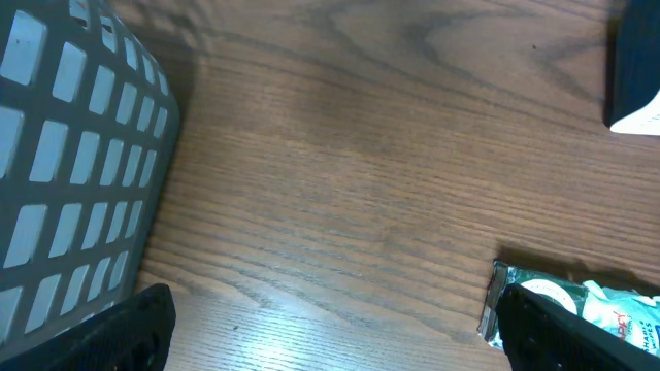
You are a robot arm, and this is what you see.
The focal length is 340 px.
Q1. What do the fingertips have to move, sideways, up/down and forward/back, to reach the foil packet (mm)? Roughly is fine.
A1. To get to the foil packet: 210mm right, 114mm down and 106mm forward.

